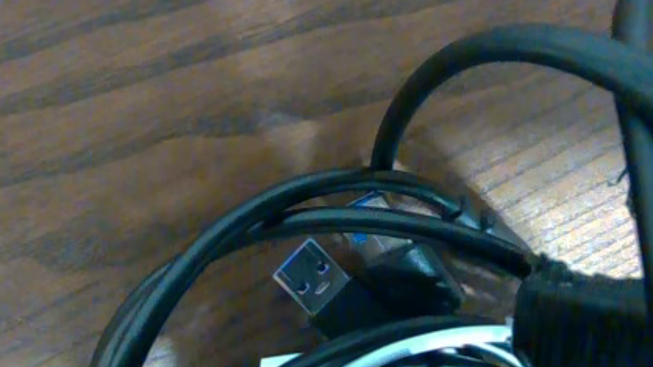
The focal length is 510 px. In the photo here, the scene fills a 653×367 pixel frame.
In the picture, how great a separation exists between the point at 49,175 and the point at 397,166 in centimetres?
7.5

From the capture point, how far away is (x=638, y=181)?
0.180 feet

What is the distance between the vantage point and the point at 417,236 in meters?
0.110

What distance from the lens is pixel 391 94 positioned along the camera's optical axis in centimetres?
11.6

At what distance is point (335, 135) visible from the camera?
0.373ft

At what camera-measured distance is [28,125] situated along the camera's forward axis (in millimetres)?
100

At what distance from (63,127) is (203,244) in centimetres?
3.7

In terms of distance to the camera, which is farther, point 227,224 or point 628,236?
point 628,236

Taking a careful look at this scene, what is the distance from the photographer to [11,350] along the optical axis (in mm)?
102

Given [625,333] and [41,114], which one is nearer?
[625,333]

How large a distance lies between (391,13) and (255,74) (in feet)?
0.107

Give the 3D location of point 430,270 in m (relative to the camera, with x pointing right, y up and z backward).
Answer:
(0.023, -0.020, -0.114)

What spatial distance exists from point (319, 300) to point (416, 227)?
0.027m

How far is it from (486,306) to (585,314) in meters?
0.069

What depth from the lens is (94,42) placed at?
0.334 feet

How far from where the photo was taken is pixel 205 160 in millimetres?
108

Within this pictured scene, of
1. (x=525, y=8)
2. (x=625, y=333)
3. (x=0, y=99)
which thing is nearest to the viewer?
(x=625, y=333)

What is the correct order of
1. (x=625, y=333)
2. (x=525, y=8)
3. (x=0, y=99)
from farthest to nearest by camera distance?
(x=525, y=8) > (x=0, y=99) > (x=625, y=333)

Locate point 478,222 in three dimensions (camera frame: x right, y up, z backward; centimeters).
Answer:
(3.6, -0.9, -12.1)

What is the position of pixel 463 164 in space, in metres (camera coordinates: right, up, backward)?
(0.031, 0.004, -0.121)

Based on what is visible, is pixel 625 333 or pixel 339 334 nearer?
pixel 625 333

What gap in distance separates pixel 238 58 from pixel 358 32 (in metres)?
0.027

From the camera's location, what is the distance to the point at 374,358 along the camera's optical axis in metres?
0.102
